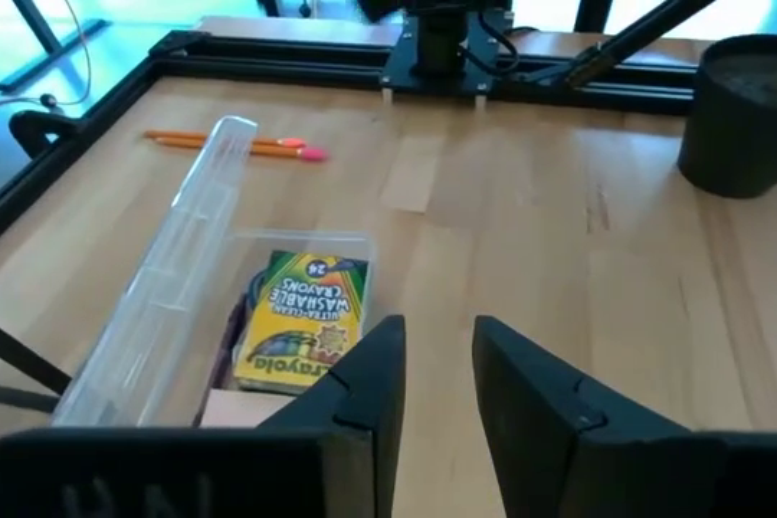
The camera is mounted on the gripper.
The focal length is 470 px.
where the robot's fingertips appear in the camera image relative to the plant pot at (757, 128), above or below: below
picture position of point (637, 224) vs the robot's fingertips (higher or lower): higher
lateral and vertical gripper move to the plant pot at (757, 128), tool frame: right: 26.4 cm and up: 3.2 cm
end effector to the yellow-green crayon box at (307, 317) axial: 17.8 cm
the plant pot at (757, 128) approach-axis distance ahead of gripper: 26.9 cm
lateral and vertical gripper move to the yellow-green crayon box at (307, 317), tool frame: left: 6.8 cm and down: 8.2 cm
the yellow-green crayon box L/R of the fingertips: left
